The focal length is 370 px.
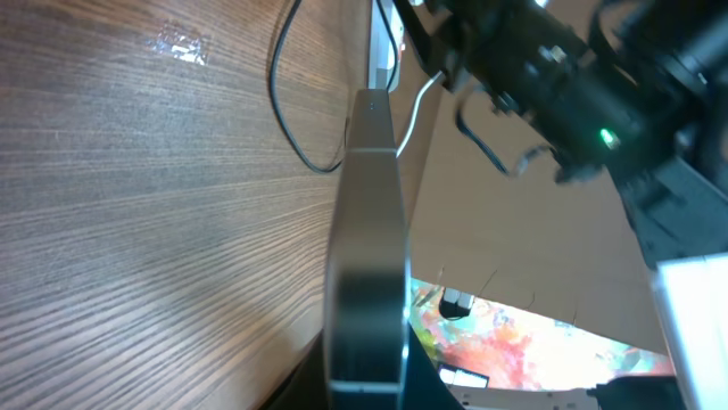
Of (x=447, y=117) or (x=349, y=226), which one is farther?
(x=447, y=117)

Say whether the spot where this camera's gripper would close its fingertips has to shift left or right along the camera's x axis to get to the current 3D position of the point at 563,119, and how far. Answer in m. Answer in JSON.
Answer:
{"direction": "right", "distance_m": 0.121}

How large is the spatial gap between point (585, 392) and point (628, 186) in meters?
0.26

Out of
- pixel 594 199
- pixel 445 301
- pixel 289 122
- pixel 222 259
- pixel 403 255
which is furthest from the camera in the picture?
pixel 445 301

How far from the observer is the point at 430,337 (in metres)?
2.60

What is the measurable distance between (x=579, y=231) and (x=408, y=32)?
0.74 m

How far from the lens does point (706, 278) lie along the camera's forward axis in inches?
8.78

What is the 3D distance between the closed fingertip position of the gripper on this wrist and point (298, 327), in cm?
38.3

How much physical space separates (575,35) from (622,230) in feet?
2.47

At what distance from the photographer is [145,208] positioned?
201 millimetres

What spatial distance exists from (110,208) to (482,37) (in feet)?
0.75

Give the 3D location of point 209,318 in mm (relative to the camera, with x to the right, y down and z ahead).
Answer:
(-118, 86, 281)

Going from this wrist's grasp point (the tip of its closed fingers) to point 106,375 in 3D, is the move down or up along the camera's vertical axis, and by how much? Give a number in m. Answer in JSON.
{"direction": "down", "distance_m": 0.062}

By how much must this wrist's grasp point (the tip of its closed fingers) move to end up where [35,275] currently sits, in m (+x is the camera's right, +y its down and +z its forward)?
(-0.142, -0.004, 0.063)

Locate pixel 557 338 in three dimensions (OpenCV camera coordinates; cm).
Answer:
(125.5, 86.2, 237.5)

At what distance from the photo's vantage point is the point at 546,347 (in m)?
2.40

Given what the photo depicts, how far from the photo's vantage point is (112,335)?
0.20 m

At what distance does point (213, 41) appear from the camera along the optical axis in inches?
8.42

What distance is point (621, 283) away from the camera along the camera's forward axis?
831 mm

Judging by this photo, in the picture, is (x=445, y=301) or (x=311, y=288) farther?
(x=445, y=301)

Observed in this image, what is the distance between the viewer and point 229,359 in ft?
1.06

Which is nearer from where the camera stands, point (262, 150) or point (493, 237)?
point (262, 150)

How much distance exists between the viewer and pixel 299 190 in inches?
14.13

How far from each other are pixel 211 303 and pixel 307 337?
0.24 meters

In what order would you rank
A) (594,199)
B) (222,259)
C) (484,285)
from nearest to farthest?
(222,259), (594,199), (484,285)

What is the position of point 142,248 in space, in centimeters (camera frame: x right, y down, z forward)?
(-12.5, 2.4, 20.7)
